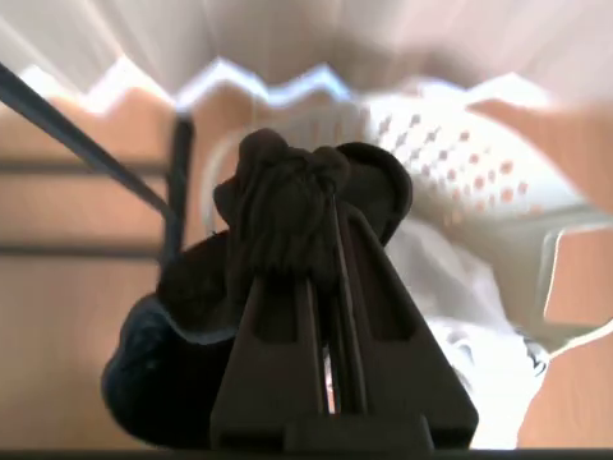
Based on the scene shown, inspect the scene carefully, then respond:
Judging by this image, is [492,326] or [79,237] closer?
[492,326]

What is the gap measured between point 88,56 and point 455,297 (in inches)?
29.06

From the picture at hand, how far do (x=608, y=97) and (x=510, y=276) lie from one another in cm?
55.9

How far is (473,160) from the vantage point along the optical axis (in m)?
0.602

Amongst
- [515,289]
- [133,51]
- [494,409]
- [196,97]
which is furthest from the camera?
[196,97]

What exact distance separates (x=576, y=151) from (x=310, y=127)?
65.6cm

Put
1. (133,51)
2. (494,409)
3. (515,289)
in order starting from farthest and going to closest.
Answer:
(133,51)
(515,289)
(494,409)

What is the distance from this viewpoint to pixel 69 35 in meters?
0.675

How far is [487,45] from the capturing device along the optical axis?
700 mm

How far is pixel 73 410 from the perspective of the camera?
0.735 metres

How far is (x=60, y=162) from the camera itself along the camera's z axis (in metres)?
0.819

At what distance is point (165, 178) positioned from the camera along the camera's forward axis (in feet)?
2.694

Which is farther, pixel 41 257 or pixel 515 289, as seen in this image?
pixel 41 257

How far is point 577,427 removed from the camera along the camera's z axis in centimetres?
78.7

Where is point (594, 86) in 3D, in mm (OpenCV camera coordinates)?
(557, -279, 830)

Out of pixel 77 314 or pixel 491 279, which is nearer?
pixel 491 279

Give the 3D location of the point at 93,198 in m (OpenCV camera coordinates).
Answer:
(-0.429, -0.063, 0.811)

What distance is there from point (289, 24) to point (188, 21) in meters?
0.163

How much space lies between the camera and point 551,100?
2.927 ft

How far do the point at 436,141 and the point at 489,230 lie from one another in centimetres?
16.2

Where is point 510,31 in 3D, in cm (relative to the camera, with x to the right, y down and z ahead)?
(31.7, -31.1, 66.2)

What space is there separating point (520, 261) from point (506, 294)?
50 mm

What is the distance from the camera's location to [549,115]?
2.980 feet
